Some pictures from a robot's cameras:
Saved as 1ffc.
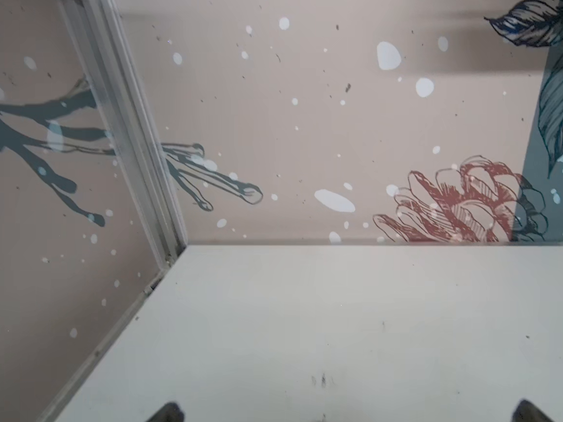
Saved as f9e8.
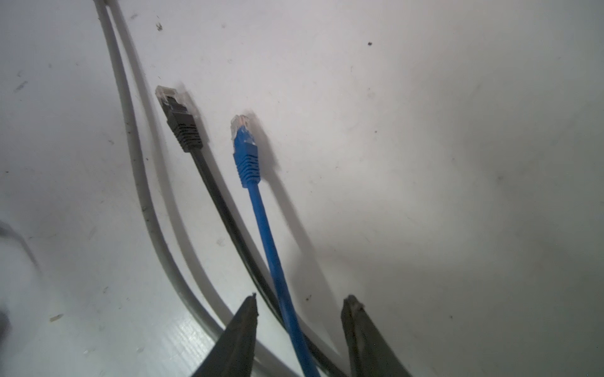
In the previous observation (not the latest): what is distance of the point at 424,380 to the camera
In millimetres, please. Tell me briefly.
It's roughly 282 mm from the lens.
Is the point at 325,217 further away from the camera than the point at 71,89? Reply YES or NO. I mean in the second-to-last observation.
YES.
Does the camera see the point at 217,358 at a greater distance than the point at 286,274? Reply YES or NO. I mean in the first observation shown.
NO.
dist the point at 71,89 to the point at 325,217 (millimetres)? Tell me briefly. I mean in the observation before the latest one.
Roughly 349 mm in a straight line.
